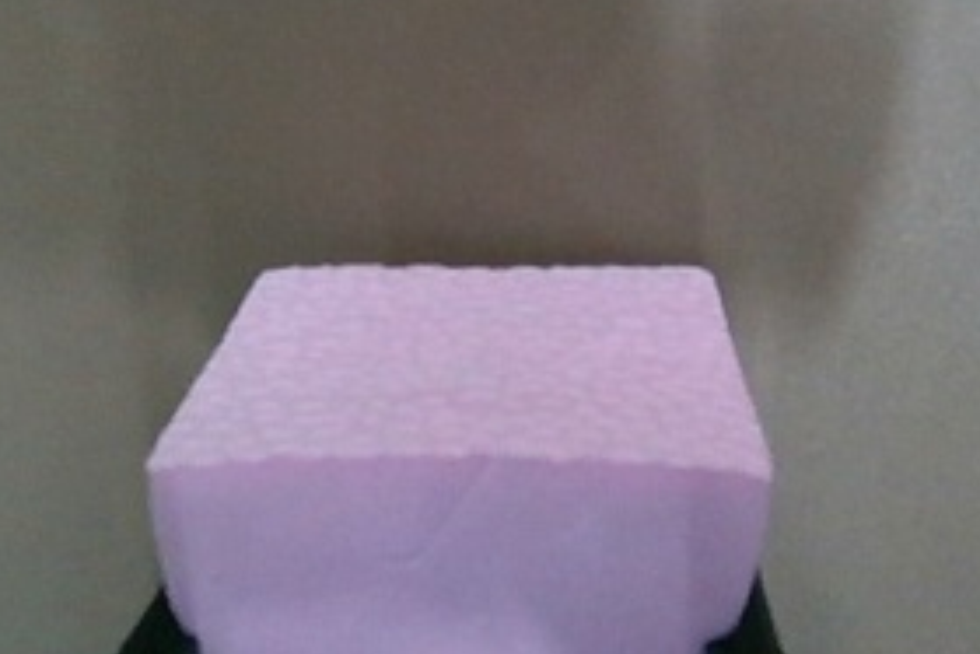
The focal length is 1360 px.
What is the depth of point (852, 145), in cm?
17.6
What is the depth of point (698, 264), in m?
0.183
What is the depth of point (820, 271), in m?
0.181
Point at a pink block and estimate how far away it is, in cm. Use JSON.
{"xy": [456, 498], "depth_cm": 12.3}
